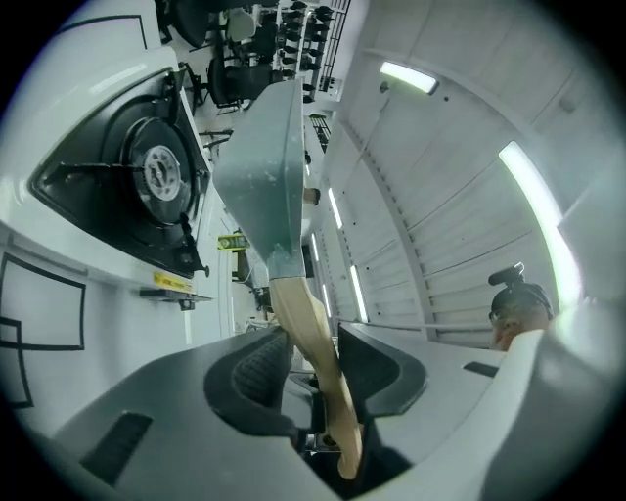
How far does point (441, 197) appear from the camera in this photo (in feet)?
4.60

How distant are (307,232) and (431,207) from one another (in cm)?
420.5

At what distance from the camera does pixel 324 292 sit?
505.9 cm

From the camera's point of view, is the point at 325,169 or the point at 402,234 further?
the point at 325,169

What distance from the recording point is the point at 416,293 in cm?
173.0

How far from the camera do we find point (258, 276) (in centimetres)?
149.1

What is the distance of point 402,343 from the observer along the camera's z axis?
2189 millimetres

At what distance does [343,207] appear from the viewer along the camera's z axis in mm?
4049

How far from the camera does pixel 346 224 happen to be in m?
4.03

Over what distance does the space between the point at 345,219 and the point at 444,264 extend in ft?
9.37

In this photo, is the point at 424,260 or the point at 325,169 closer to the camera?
the point at 424,260

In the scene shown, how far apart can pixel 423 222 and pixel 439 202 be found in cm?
37.3

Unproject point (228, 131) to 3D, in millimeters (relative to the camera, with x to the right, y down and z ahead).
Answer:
(-807, -1156, 1065)

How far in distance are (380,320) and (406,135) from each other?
136.91 inches

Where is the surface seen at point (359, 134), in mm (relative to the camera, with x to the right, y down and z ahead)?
(1066, -2679, 2753)

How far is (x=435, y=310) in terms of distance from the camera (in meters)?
1.60

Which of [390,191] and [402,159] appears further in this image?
[390,191]
